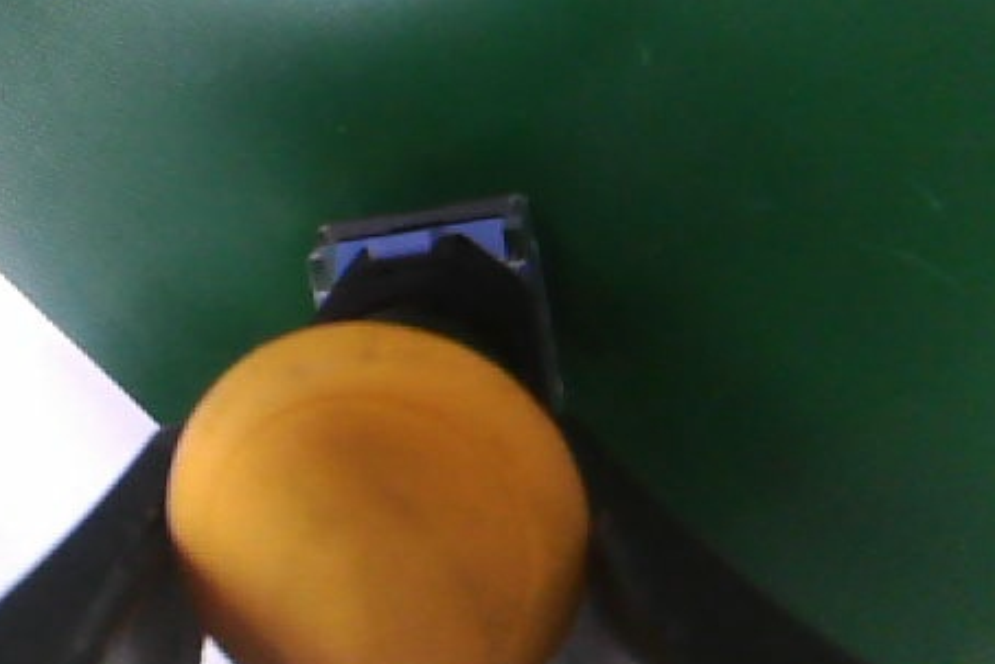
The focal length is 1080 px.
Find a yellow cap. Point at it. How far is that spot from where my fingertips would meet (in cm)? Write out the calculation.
Where the fingertips would meet: pixel (388, 511), depth ≈ 11.7 cm
Yellow cap: pixel (380, 505), depth ≈ 8.8 cm
Ahead = object depth - fingertip depth = 8.8 - 11.7 = -2.9 cm
Right of the fingertips ≈ -0.1 cm
Down from the fingertips ≈ -0.8 cm
Straight-line distance = √(ahead² + right² + down²) = √((-2.9)² + (-0.1)² + (-0.8)²) = 3.0 cm
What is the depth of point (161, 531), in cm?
9.2
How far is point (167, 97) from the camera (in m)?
0.167
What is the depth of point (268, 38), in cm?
16.4
